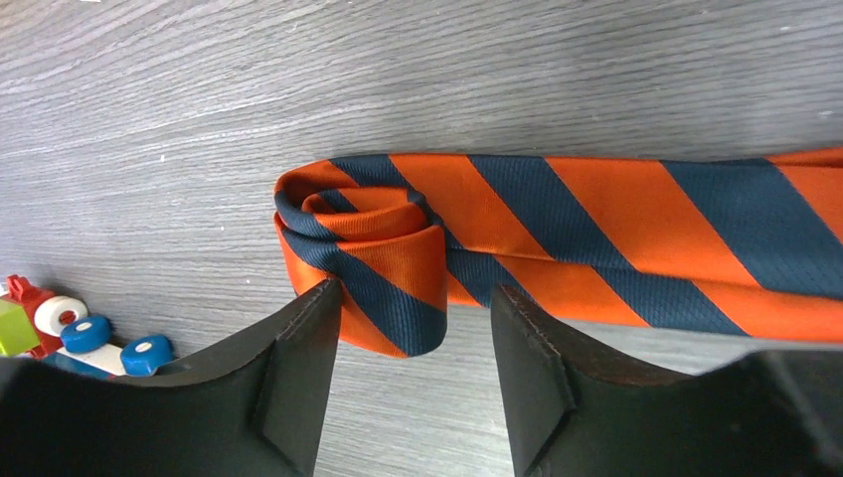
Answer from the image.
<question>I'm aiming for the orange-and-navy striped fabric necktie located at (662, 243): left or right from here?</question>
<answer>right</answer>
<question>Estimate the camera's range to the orange-and-navy striped fabric necktie located at (662, 243).</question>
<answer>12.2 cm</answer>
